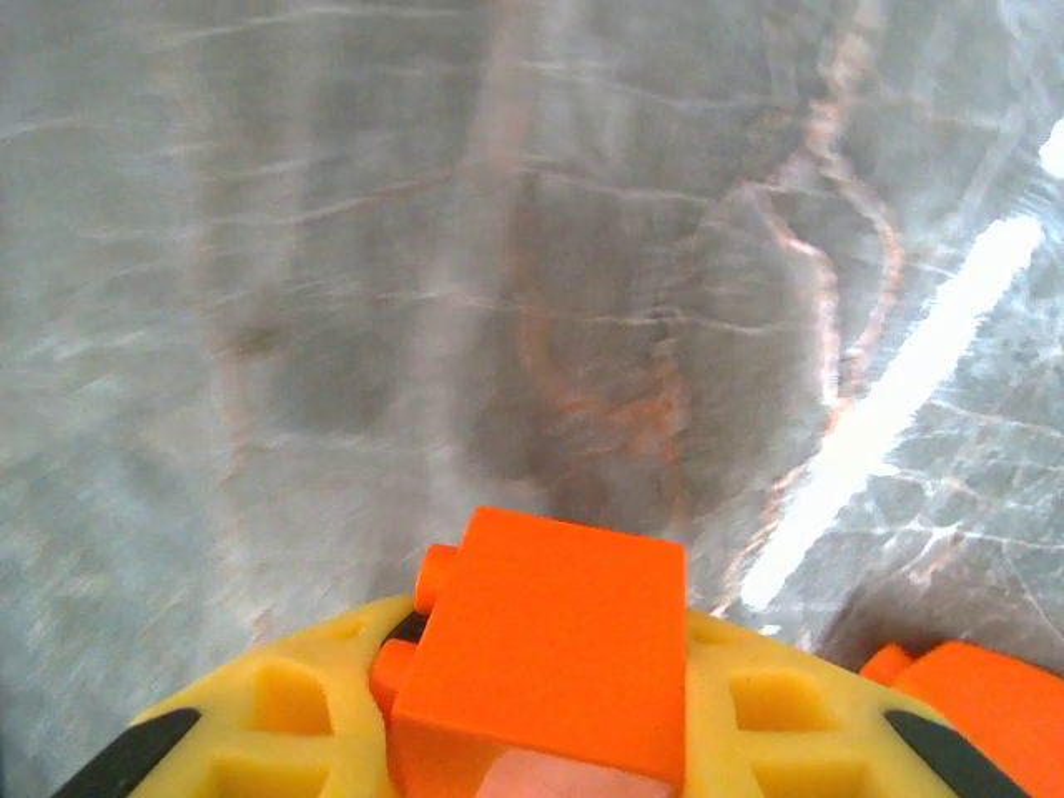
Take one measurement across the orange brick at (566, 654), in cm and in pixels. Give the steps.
True span ≈ 2.9 cm
Edges: (415, 652), (683, 656)
Span in pixels = √((683 - 415)² + (656 - 652)²) = 268 px
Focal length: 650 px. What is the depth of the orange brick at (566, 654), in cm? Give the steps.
Depth = focal length × true span / span in pixels = 650 × 2.9 / 268 = 7.0 cm
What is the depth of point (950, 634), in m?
0.10
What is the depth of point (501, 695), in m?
0.06
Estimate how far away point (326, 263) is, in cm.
9.6
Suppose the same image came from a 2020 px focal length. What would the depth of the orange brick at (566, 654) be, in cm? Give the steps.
Depth = focal length × true span / span in pixels = 2020 × 2.9 / 268 = 21.9 cm
